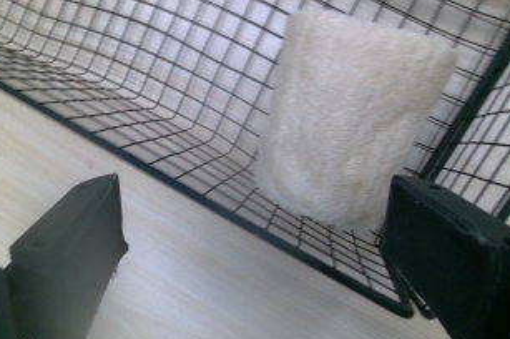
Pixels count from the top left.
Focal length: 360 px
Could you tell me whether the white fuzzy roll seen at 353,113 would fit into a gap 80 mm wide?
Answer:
Yes
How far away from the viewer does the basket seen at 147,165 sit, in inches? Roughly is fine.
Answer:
About 5 in from the camera.
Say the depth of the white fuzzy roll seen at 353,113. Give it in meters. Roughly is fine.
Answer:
It's about 0.13 m away.
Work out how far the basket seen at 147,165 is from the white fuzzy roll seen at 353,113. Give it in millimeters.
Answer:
77 mm or so.
